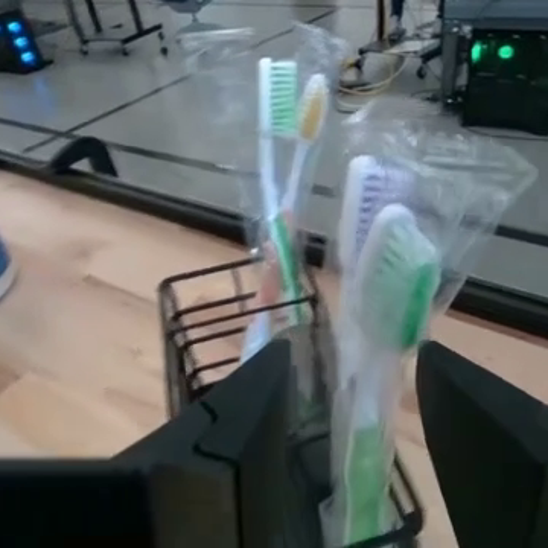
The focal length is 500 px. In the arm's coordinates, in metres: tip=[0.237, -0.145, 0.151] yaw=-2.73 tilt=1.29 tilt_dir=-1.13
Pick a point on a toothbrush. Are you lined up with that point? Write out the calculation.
Toothbrush: at (312, 107)
Where the gripper would land if it went straight down: (365, 503)
Error right in the picture ≈ -0.007 m
Error up in the picture ≈ 0.138 m
Picture right, in the arm's axes = (cos(yaw), sin(yaw)) = (cos(-2.73), sin(-2.73)) = (-0.916, -0.400)
Picture up, in the arm's axes = (-sin(yaw), cos(yaw)) = (0.400, -0.916)
Move = error right · picture right + error up · picture up = -0.007 · (-0.916, -0.400) + 0.138 · (0.400, -0.916) = (0.062, -0.124) m
Target = tip + move = (0.237, -0.145) + (0.062, -0.124) = (0.299, -0.269) m
Distance to move = √(0.062² + (-0.124)²) = 0.139 m
Lined up (within 0.02 m)? 0.139 ≥ 0.02, so no
